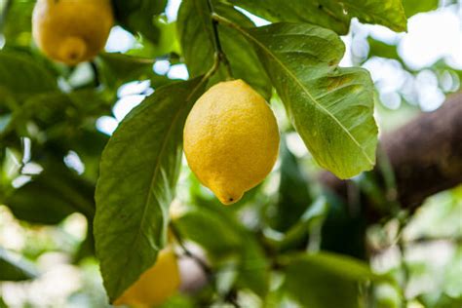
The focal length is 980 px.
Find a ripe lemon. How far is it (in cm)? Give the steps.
Pixel: (231, 139)
Edges: (229, 204), (232, 81)
Span in the image = sqrt((232 - 229)^2 + (204 - 81)^2) = 123 px
True span ≈ 7.9 cm
Distance from the camera = focal length * true span / span in the image = 980 * 7.9 / 123 = 62.9 cm
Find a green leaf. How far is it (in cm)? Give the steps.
Pixel: (139, 183)
Edges: (110, 298), (169, 86)
Span in the image = sqrt((169 - 110)^2 + (298 - 86)^2) = 220 px
True span ≈ 15.8 cm
Distance from the camera = focal length * true span / span in the image = 980 * 15.8 / 220 = 70.4 cm
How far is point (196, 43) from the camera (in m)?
0.743
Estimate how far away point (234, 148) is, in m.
0.620
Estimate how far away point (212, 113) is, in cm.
62.5
